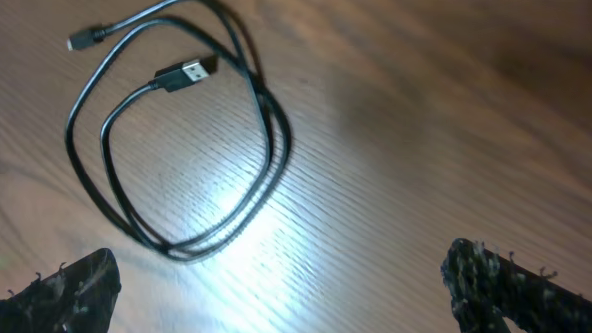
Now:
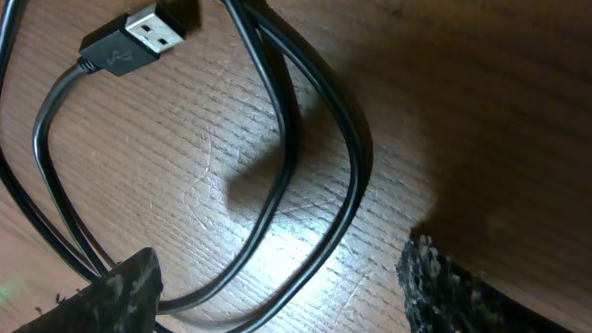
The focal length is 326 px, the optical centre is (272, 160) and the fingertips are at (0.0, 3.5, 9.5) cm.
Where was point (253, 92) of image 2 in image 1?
[238, 108]
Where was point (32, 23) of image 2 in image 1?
[121, 60]
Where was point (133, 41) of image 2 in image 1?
[184, 75]
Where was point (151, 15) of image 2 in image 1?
[197, 63]
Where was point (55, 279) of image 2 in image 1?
[80, 224]
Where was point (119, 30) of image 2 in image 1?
[179, 69]
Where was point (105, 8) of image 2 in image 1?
[167, 58]
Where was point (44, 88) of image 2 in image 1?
[118, 96]
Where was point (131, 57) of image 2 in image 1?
[180, 83]
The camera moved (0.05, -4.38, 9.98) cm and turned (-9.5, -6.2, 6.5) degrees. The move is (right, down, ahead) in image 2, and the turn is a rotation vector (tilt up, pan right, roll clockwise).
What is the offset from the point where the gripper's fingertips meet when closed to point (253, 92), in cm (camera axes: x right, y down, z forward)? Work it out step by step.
Match in image 1: (238, 108)
Lens distortion: small
Without the rotation = (238, 108) rotated by (9.5, 6.2, -6.5) degrees = (264, 54)
Parallax in y = 54 - 92 = -38 px
Pixels from centre = 54 - 160 = -106 px
Depth = (focal length * move down - pixels from centre * move ahead) / parallax = (326 * (-4.38) - (-106) * 9.98) / (-38) = (-1427.88 - (-1057.88)) / (-38) = -370 / (-38) = 9.7 cm
Right of the camera = (x - centre x) * depth / focal length = (253 - 272) * 9.7 / 326 = -0.6 cm
Down from the camera = (y - centre y) * depth / focal length = (92 - 160) * 9.7 / 326 = -2.0 cm
Offset = (right, down, depth) - fingertips = (-0.6, -2.0, 9.7) - (0.0, 3.5, 9.5) = (-0.6, -5.5, 0.2) cm
Between the fingers? no
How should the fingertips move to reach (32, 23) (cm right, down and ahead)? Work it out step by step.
Match in image 1: (121, 60)
Lens distortion: small
Without the rotation = (121, 60) rotated by (9.5, 6.2, -6.5) degrees = (141, 20)
Parallax in x = 141 - 32 = 109 px
Pixels from centre = 141 - 272 = -131 px
Depth = (focal length * move right - pixels from centre * move ahead) / parallax = (326 * 0.05 - (-131) * 9.98) / 109 = (16.3 - (-1307.38)) / 109 = 1323.68 / 109 = 12.1 cm
Right of the camera = (x - centre x) * depth / focal length = (32 - 272) * 12.1 / 326 = -8.9 cm
Down from the camera = (y - centre y) * depth / focal length = (23 - 160) * 12.1 / 326 = -5.1 cm
Offset = (right, down, depth) - fingertips = (-8.9, -5.1, 12.1) - (0.0, 3.5, 9.5) = (-8.9, -8.6, 2.6) cm
Between the fingers? no
